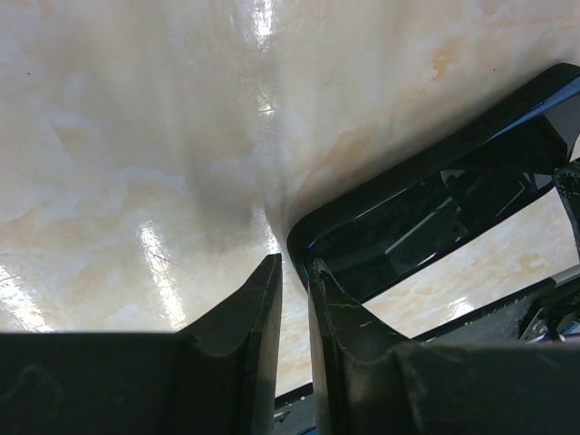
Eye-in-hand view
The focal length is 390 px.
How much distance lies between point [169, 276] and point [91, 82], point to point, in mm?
About 78 millimeters apart.
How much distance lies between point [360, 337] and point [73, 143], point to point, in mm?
About 90 millimeters apart.
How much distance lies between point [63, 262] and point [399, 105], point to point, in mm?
About 129 millimeters apart.
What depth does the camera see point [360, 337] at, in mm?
About 75 millimeters.
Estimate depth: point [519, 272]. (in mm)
Roughly 300 millimeters.
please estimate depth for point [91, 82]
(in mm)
Roughly 99 millimeters from the viewpoint.
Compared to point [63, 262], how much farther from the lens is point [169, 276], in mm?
by 24 millimeters
